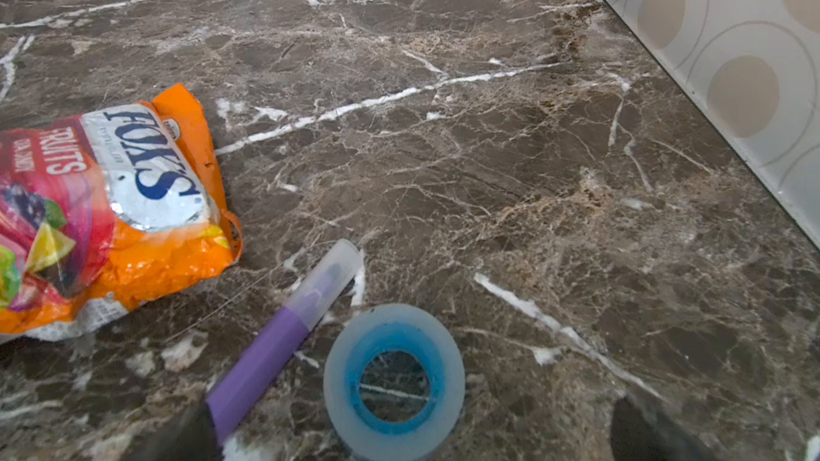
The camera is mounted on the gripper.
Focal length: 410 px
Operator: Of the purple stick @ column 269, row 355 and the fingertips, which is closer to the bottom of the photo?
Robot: The fingertips are nearer the bottom of the photo than the purple stick @ column 269, row 355.
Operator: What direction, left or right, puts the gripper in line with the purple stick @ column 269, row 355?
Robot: Left.
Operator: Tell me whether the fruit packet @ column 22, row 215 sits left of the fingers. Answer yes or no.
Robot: Yes
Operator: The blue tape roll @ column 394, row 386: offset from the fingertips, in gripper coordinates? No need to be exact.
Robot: Move 1 cm left, 5 cm down and 5 cm forward.
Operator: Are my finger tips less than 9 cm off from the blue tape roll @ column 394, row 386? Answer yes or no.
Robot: Yes
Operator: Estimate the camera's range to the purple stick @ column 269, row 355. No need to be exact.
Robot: It's about 15 cm away.
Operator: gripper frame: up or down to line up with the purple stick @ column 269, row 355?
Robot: To aim directly at the purple stick @ column 269, row 355, the end effector must shift, in its own frame, down.
